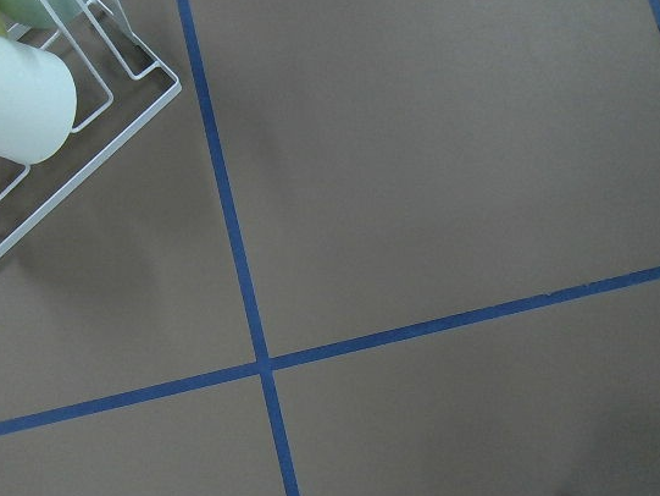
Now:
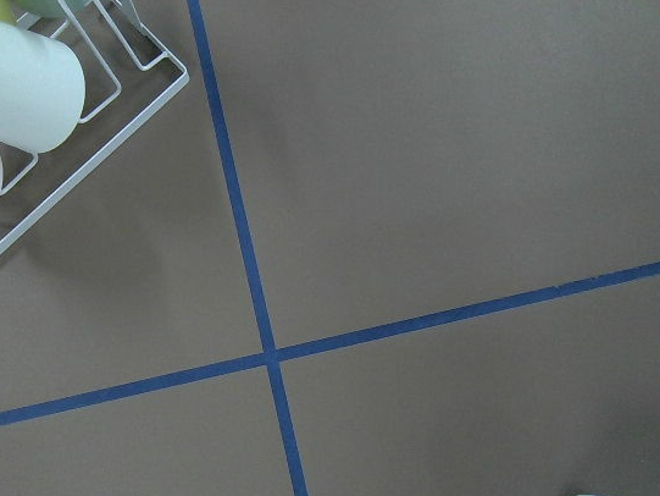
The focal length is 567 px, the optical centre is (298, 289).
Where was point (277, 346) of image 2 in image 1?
[270, 355]
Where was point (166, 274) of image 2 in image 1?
[159, 283]
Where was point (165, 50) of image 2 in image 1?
[157, 60]
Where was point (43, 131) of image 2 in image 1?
[34, 142]
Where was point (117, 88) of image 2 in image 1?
[109, 98]
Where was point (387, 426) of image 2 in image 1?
[380, 435]
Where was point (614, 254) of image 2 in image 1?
[605, 262]
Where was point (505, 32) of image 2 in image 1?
[496, 41]
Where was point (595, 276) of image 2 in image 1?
[587, 284]
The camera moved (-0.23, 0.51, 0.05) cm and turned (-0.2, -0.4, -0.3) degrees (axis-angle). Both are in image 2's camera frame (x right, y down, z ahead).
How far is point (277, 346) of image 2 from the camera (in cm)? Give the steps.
In image 1: (270, 355)
Lens distortion: small
Without the rotation = (270, 355) rotated by (0.2, 0.4, 0.3) degrees = (274, 353)
Parallax in y = 353 - 346 = 7 px, too small to triangulate
Depth by eye ≈ 44.3 cm
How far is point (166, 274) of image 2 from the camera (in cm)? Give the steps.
In image 1: (159, 283)
Lens distortion: small
Without the rotation = (159, 283) rotated by (0.2, 0.4, 0.3) degrees = (163, 280)
Parallax in y = 280 - 274 = 6 px, too small to triangulate
Depth by eye ≈ 44.8 cm
